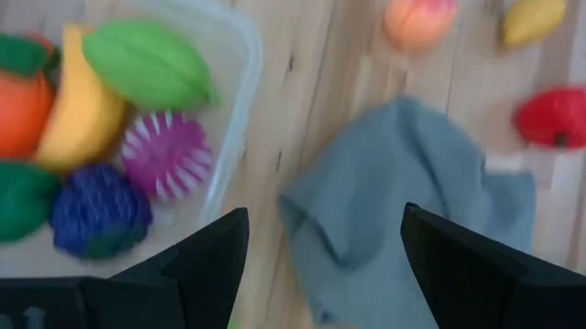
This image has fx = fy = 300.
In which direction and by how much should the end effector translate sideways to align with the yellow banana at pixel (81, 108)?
left 135 millimeters
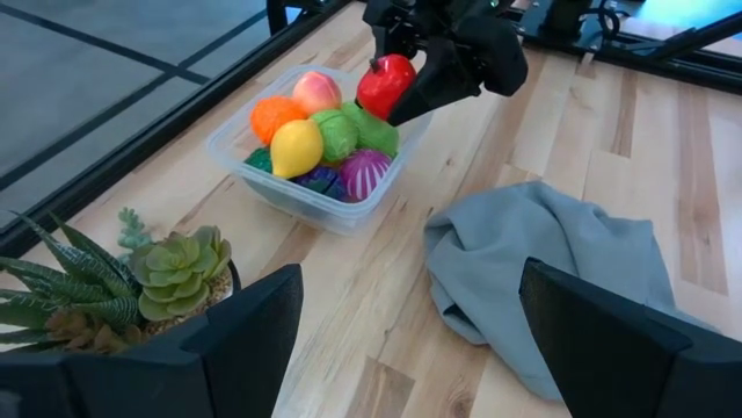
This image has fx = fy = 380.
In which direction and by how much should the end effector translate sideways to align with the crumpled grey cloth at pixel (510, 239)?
right 97 millimeters
